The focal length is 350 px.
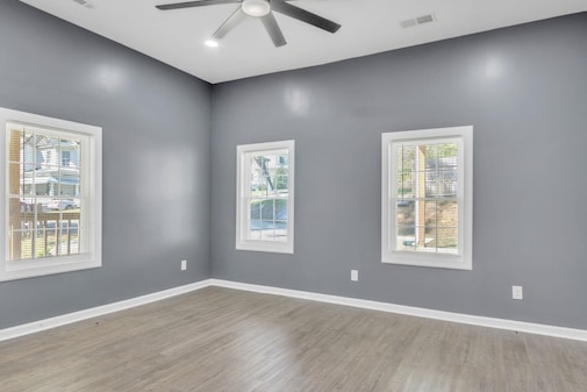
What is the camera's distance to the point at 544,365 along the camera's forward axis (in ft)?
8.76

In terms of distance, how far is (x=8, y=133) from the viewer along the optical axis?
11.5 feet

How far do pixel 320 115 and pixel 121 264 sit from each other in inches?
125

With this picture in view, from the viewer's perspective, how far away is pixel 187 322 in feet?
12.5

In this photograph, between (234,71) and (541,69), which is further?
(234,71)

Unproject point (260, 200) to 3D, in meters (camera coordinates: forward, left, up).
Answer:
(5.38, 0.49, -0.08)

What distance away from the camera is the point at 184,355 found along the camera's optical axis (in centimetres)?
297

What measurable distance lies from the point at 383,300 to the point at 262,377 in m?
2.15

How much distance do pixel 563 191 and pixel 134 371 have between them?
4.18 m

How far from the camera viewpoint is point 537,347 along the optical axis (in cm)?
304

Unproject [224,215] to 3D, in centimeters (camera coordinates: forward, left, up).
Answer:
(559, 107, -32)

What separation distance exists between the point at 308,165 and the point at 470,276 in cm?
244

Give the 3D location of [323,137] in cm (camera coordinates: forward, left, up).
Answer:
(478, -42, 78)

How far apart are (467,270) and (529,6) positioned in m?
2.67

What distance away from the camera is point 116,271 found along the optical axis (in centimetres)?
434

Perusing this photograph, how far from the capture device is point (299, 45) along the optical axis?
14.1 ft

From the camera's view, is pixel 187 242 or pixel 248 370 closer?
pixel 248 370

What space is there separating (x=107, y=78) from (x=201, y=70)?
1304 mm

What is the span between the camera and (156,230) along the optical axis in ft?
15.9

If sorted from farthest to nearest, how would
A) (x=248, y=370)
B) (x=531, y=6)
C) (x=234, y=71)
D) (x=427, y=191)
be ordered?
(x=234, y=71)
(x=427, y=191)
(x=531, y=6)
(x=248, y=370)

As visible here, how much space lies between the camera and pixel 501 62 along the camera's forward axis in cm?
372

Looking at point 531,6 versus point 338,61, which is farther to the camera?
point 338,61

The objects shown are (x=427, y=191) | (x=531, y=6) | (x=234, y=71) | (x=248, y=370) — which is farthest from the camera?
(x=234, y=71)
